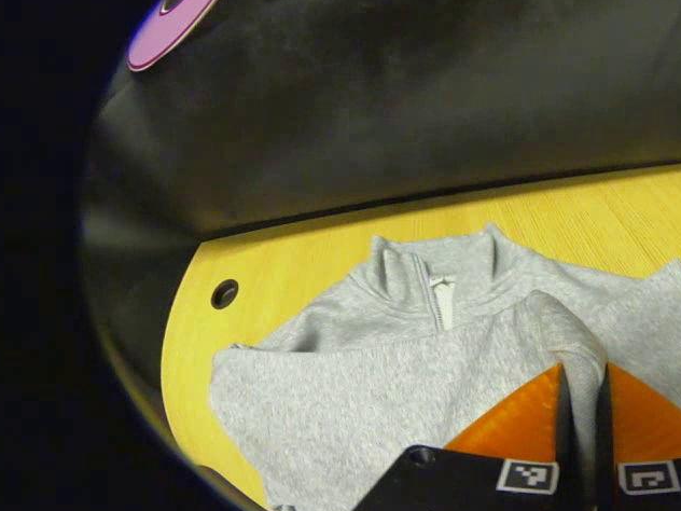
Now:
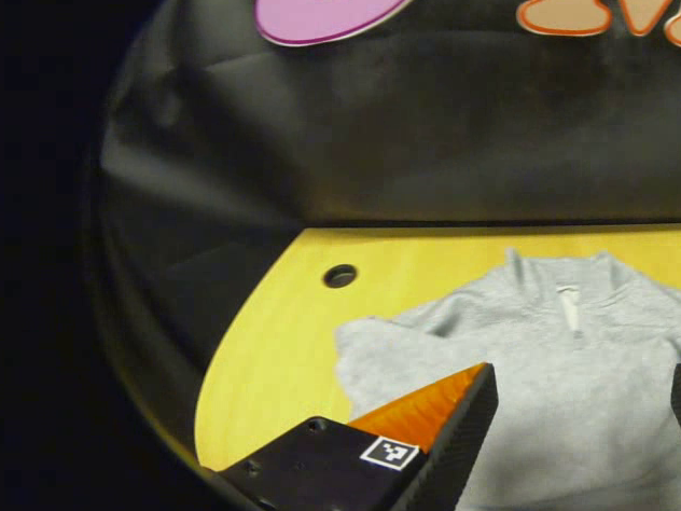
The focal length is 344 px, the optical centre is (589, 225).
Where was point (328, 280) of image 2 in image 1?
[216, 300]
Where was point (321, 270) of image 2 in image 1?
[210, 289]
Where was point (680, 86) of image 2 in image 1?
[567, 8]
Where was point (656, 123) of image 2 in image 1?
[541, 56]
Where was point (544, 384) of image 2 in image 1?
[409, 419]
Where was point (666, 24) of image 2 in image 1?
out of view
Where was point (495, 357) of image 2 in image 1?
[356, 385]
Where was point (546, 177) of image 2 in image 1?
[412, 142]
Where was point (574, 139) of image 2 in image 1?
[436, 90]
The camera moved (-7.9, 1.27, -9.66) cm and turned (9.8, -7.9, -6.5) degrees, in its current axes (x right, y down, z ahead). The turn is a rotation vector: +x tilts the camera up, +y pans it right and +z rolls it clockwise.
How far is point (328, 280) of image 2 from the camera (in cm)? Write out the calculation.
In image 1: (216, 300)
Lens distortion: too large to triangulate
Depth: about 35.3 cm
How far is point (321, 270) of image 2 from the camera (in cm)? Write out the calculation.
In image 1: (210, 289)
Lens distortion: too large to triangulate
Depth: about 36.6 cm
